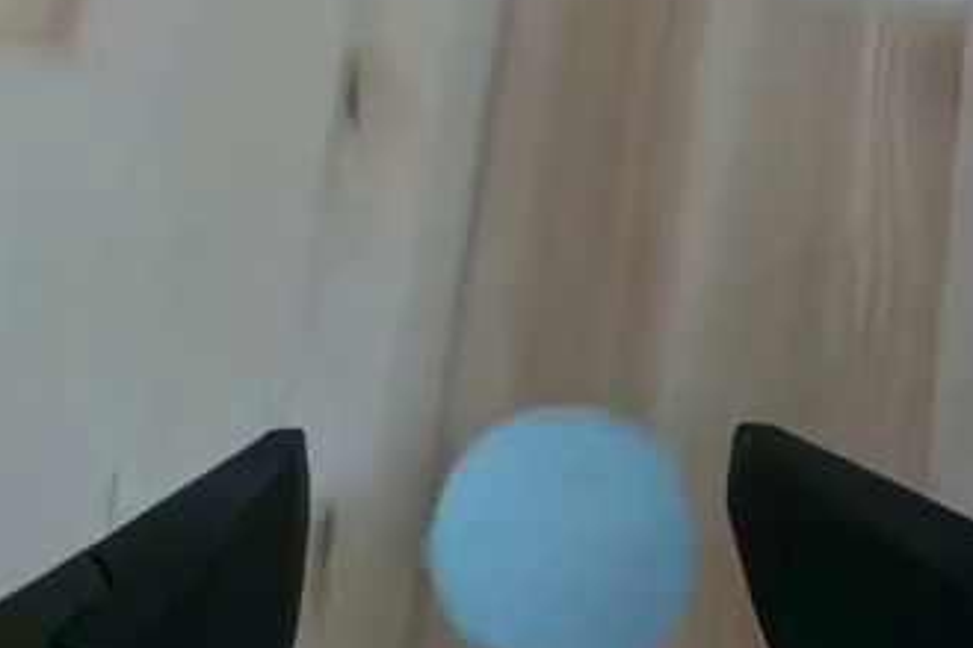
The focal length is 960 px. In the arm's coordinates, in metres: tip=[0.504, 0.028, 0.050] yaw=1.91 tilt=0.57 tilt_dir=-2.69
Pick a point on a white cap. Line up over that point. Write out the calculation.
White cap: at (554, 540)
Where the gripper would land: (518, 472)
Offset right in the image ≈ 0.003 m
Offset up in the image ≈ -0.007 m
Image right, in the arm's axes = (cos(yaw), sin(yaw)) = (cos(1.91), sin(1.91)) = (-0.333, 0.943)
Image up, in the arm's axes = (-sin(yaw), cos(yaw)) = (-0.943, -0.333)
Move = offset right * image right + offset up * image up = 0.003 * (-0.333, 0.943) + (-0.007) * (-0.943, -0.333) = (0.006, 0.005) m
New position = tip + move = (0.504, 0.028) + (0.006, 0.005) = (0.510, 0.033) m
Length of the move = sqrt(0.006^2 + 0.005^2) = 0.008 m
Already lined up (within 0.02 m)? 0.008 < 0.02, so yes
